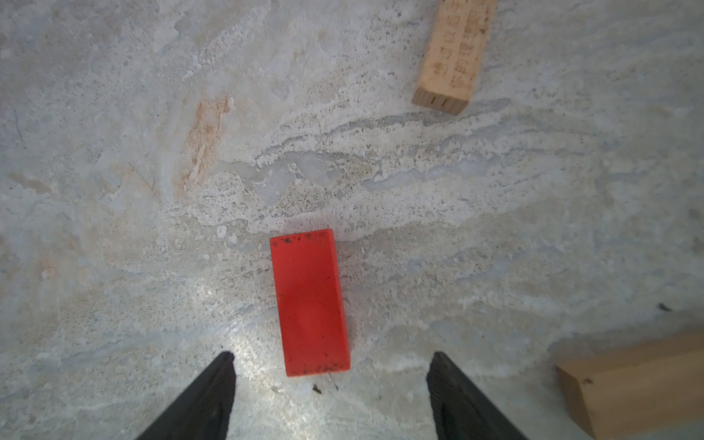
Compute the norm of the vector from the spot at pixel (617, 303) to the red block at pixel (309, 300). Give it in inches. A rough figure will do.
6

Checking: how far is the red block at pixel (309, 300) from my camera right now (inches)? A rough figure will do.
5

What depth would a depth sensor at the camera report for the spot at pixel (98, 212) (inches)? A rough figure will do.
5

How far from the camera would you say the spot at pixel (183, 381) is (inches)? A rough figure will do.
5

Camera-to-spot at pixel (149, 210) range (inches)? A rough figure will do.
5

